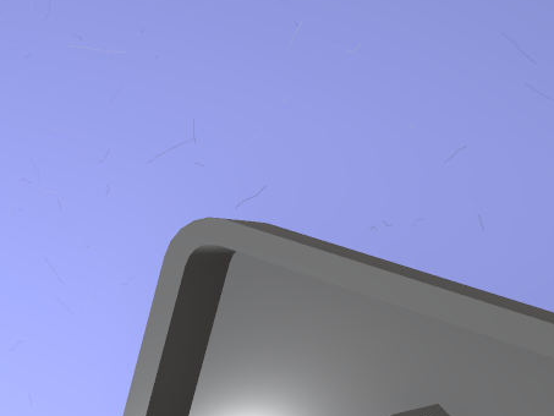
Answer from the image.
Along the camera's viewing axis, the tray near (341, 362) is 0.152 metres out.
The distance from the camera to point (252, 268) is 0.167 metres.
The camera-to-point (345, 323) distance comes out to 0.152 metres.
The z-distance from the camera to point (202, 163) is 0.182 metres.
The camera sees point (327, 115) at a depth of 0.163 metres.
